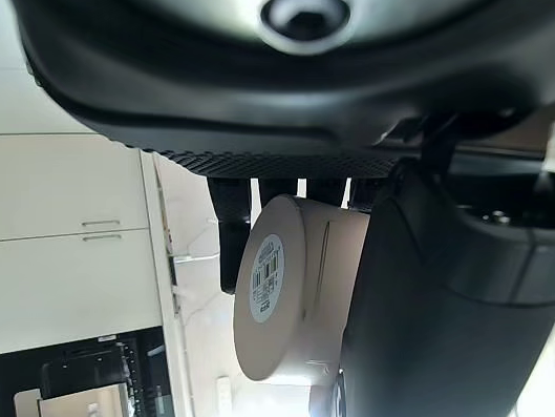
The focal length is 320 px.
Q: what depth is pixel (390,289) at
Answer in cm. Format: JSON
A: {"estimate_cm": 6.9}
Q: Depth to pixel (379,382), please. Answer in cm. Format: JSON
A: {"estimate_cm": 7.4}
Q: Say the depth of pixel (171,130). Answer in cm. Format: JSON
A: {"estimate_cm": 6.9}
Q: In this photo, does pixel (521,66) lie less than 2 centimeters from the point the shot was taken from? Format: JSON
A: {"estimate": false}
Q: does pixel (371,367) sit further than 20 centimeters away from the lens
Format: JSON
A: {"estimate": false}
